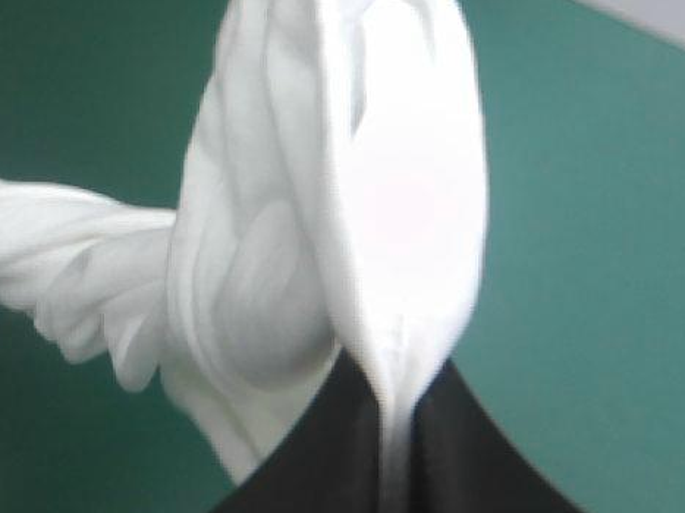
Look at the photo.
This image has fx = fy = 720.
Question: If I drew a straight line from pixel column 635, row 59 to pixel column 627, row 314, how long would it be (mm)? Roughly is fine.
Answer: around 206 mm

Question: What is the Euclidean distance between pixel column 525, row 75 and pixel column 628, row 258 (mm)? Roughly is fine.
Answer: around 159 mm

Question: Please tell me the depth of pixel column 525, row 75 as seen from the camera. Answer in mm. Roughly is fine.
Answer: around 540 mm

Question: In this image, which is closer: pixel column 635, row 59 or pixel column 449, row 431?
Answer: pixel column 449, row 431

